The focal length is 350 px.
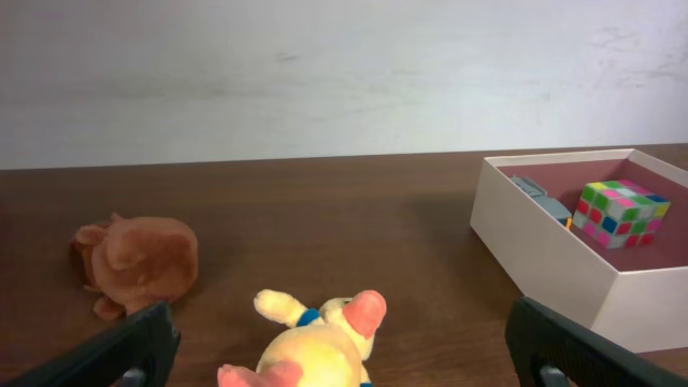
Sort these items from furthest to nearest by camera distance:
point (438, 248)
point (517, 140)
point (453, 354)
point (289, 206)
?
point (517, 140) → point (289, 206) → point (438, 248) → point (453, 354)

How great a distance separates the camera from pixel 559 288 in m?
0.28

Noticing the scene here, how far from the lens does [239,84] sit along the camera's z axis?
536 mm

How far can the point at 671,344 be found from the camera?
0.27 m

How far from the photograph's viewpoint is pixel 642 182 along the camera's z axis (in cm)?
39.3

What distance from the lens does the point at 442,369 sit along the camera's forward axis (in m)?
0.27

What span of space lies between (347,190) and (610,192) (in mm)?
315

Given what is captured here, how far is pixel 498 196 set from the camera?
0.36 metres

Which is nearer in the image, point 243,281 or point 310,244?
point 243,281

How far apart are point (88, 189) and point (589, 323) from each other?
622 millimetres

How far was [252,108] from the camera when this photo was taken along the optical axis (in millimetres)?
555

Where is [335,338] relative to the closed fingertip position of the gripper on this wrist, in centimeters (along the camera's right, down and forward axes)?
(-0.5, 5.8, 12.7)

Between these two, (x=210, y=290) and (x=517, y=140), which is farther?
(x=517, y=140)

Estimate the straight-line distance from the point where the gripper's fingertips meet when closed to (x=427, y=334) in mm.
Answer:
228

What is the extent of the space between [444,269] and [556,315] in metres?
0.30

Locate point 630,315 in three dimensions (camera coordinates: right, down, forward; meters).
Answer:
(0.205, 0.088, 0.248)

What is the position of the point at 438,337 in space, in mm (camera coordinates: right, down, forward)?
(78, 120, 292)

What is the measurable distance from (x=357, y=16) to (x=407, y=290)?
394mm

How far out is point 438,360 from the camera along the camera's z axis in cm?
27.4

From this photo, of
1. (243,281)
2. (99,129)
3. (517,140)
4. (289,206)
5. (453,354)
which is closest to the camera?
(453,354)

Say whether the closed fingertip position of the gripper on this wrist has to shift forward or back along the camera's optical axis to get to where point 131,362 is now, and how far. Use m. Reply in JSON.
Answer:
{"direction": "back", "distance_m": 0.020}

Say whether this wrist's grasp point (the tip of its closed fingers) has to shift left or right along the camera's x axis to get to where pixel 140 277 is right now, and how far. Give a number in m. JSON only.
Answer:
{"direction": "left", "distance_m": 0.171}

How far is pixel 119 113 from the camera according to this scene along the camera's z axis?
0.54 metres

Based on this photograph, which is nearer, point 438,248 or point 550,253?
point 550,253

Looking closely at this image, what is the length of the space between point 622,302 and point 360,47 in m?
0.45

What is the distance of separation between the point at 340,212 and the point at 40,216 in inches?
15.33

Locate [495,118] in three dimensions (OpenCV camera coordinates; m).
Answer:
(0.262, -0.132, 0.610)
